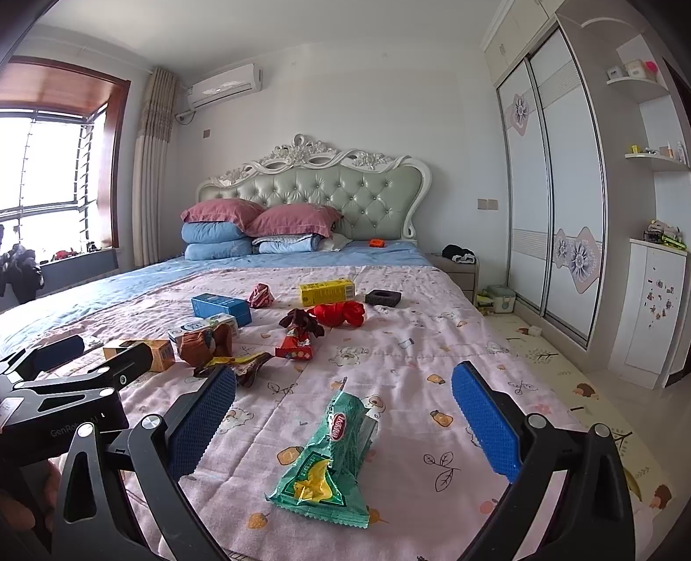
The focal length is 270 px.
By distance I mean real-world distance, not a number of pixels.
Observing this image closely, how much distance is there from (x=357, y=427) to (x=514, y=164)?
2.44 metres

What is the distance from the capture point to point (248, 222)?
181.6 centimetres

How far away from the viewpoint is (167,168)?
2.19m

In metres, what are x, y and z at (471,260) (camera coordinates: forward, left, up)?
(1.817, -0.917, 0.150)

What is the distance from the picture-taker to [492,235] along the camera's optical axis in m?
2.10

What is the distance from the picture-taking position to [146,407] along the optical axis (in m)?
0.21

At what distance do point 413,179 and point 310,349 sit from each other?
1985 mm

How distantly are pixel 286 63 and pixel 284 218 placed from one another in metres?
1.77

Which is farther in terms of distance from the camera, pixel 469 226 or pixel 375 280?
pixel 469 226

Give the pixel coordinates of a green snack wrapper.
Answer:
(331,452)

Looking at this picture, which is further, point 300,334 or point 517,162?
point 517,162

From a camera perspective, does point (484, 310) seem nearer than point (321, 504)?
No

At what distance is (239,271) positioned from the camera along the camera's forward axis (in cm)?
107.1

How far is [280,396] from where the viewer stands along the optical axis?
0.856 ft

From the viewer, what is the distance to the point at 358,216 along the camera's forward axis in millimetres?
2119

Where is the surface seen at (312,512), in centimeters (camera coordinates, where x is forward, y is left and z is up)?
(11.3, 1.9, -13.5)

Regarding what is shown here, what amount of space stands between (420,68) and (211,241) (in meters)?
2.36

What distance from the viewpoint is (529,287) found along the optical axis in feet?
5.69
